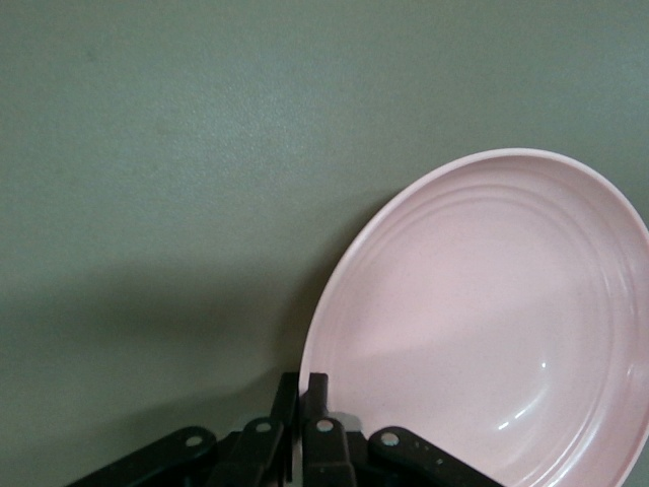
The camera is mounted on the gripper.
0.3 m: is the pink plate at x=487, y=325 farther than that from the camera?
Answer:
No
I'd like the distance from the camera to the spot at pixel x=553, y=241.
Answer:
0.195 m
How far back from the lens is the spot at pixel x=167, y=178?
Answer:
0.157 m
